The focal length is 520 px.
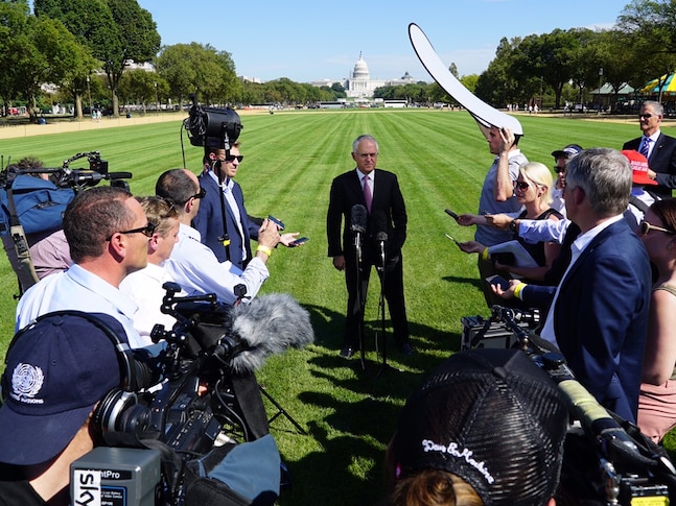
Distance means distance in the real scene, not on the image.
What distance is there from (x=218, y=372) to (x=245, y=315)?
1.55 feet

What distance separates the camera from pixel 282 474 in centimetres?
386

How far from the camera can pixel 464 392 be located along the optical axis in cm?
122

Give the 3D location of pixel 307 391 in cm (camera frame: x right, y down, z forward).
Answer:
(-30, 142, 531)

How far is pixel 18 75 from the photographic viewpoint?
61.3m

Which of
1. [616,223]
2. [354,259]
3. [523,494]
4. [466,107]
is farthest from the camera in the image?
[354,259]

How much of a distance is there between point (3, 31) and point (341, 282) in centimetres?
6299

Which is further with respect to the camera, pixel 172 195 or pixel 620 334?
pixel 172 195

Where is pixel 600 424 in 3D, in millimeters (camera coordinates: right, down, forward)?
(720, 471, 1372)

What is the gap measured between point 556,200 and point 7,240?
505 cm

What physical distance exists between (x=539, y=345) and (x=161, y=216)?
8.34 ft

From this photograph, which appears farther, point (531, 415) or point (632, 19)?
point (632, 19)

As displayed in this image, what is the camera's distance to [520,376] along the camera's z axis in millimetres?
1258

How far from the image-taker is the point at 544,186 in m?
4.65

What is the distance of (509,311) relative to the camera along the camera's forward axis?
251 centimetres

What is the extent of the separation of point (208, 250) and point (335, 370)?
8.10 feet

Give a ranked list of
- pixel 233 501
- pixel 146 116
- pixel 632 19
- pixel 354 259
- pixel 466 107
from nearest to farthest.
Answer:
pixel 233 501 → pixel 466 107 → pixel 354 259 → pixel 632 19 → pixel 146 116

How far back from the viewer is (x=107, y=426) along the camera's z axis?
6.27 ft

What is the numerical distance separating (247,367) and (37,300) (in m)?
1.08

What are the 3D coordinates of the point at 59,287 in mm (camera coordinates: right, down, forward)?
(-1261, 157, 2450)

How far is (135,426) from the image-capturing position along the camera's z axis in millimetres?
1941

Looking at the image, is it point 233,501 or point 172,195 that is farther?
point 172,195

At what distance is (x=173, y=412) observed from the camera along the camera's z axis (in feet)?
7.71
